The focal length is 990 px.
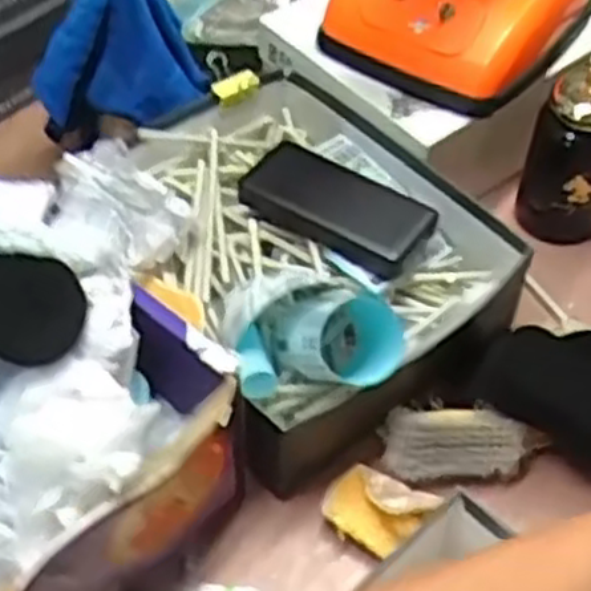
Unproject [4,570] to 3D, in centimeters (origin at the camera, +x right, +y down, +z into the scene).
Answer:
(-17.4, 16.5, 58.9)

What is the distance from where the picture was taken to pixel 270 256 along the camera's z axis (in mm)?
811

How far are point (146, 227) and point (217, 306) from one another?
8.5 centimetres

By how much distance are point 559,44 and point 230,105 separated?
0.291 metres

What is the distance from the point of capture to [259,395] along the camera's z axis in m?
0.700

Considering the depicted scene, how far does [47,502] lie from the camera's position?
0.580 m

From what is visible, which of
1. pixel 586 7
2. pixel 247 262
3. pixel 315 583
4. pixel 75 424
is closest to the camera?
pixel 75 424

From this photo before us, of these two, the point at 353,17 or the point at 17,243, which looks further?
the point at 353,17

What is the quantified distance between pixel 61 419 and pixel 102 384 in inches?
1.43

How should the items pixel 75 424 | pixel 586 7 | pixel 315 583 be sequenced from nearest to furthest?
pixel 75 424 → pixel 315 583 → pixel 586 7

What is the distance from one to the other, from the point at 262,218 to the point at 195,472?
0.837ft

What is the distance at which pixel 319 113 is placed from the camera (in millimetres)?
876

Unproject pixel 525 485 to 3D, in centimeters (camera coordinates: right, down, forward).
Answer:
(17.0, 14.0, 72.5)

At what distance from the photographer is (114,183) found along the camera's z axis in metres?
0.769

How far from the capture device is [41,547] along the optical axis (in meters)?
0.555

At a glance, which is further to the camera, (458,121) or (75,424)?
(458,121)

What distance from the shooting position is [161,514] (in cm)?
63.4

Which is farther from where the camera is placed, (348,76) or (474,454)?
(348,76)

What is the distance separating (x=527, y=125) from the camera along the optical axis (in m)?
0.866

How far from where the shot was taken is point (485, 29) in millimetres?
828

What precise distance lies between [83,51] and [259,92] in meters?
0.159

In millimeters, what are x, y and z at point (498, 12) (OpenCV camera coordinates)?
(170, -236, 837)

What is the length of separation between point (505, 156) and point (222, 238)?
0.885 feet
